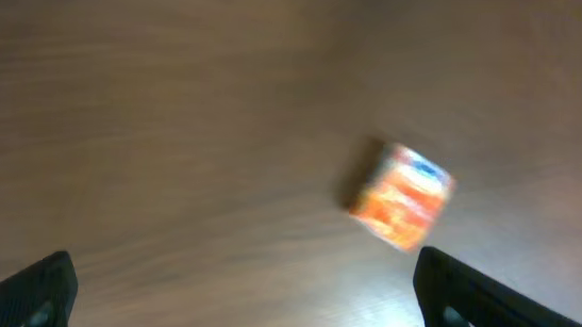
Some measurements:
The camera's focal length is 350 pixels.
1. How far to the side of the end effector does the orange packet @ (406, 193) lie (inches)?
right by 5.1 inches
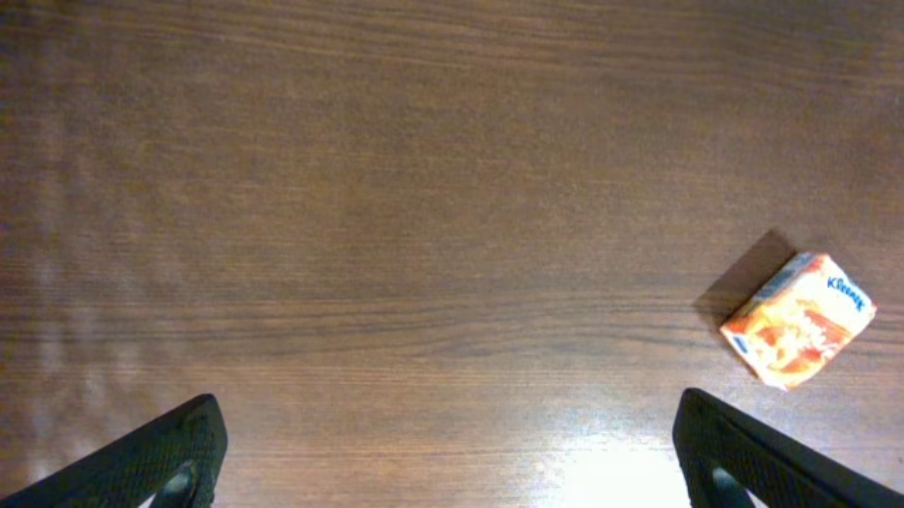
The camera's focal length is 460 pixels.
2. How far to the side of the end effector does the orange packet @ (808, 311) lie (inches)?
right by 8.5 inches
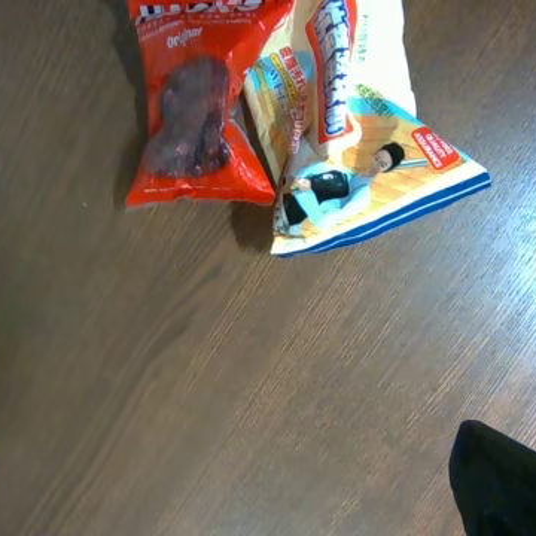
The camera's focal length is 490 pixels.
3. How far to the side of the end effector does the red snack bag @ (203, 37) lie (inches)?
left by 0.4 inches
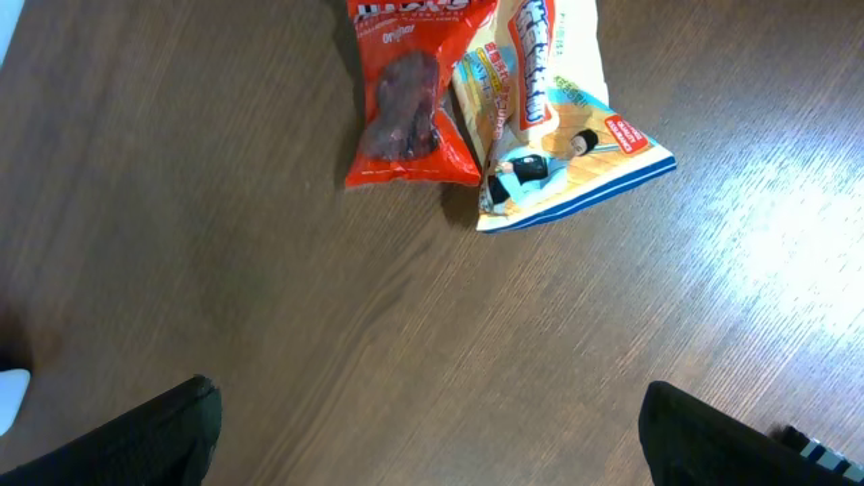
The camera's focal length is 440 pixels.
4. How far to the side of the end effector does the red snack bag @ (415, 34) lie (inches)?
left by 0.4 inches
